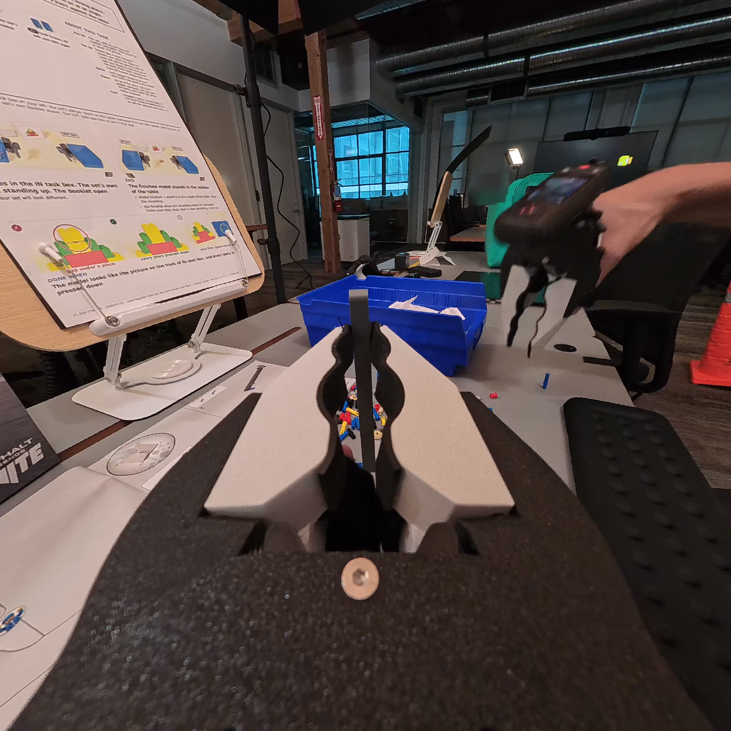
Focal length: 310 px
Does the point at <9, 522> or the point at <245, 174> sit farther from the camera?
the point at <245, 174>

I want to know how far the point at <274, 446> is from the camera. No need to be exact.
0.08 metres

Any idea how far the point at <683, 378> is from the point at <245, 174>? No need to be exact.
5.45 metres

